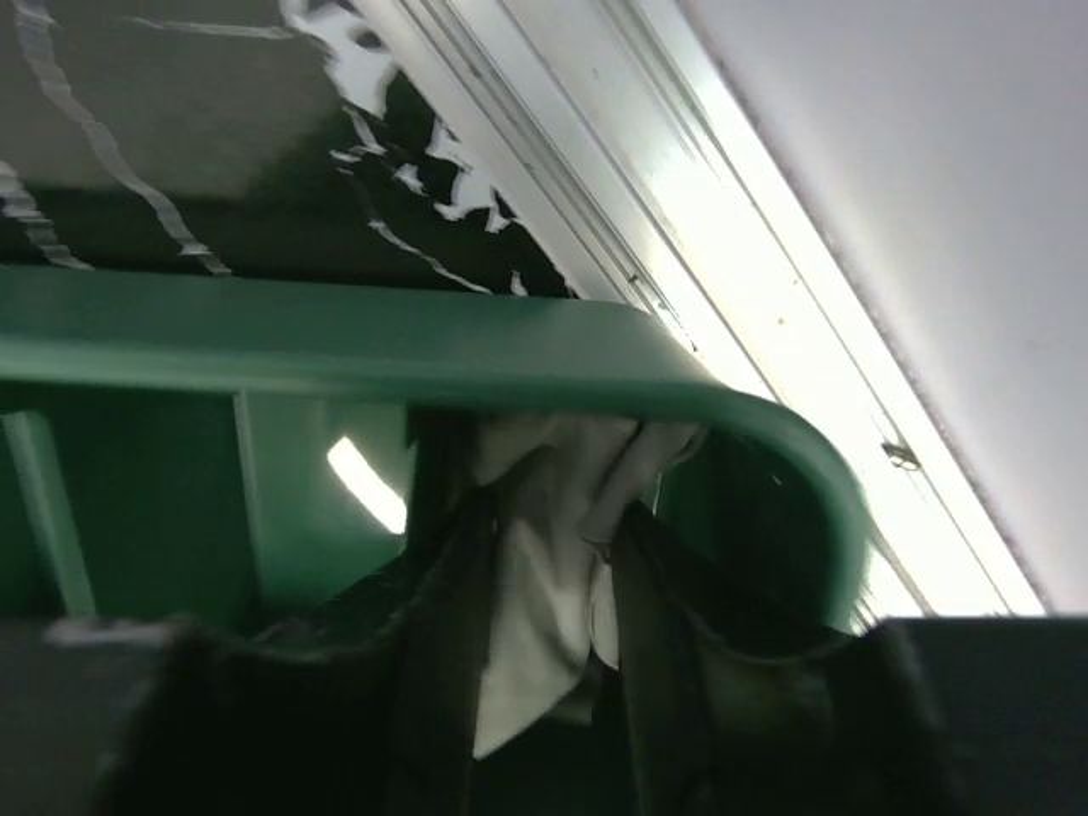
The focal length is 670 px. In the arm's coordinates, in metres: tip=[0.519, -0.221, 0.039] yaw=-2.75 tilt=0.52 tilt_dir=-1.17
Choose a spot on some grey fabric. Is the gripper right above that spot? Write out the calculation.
Grey fabric: at (595, 463)
Going straight down, the gripper lands at: (542, 501)
Error right in the picture: about 0.012 m
Error up in the picture: about 0.010 m
Picture right, in the arm's axes = (cos(yaw), sin(yaw)) = (cos(-2.75), sin(-2.75)) = (-0.924, -0.382)
Picture up, in the arm's axes = (-sin(yaw), cos(yaw)) = (0.382, -0.924)
Move = error right * picture right + error up * picture up = 0.012 * (-0.924, -0.382) + 0.010 * (0.382, -0.924) = (-0.007, -0.014) m
New position = tip + move = (0.519, -0.221) + (-0.007, -0.014) = (0.512, -0.235) m
Length of the move = sqrt((-0.007)^2 + (-0.014)^2) = 0.016 m
Lined up (within 0.02 m)? 0.016 < 0.02, so yes
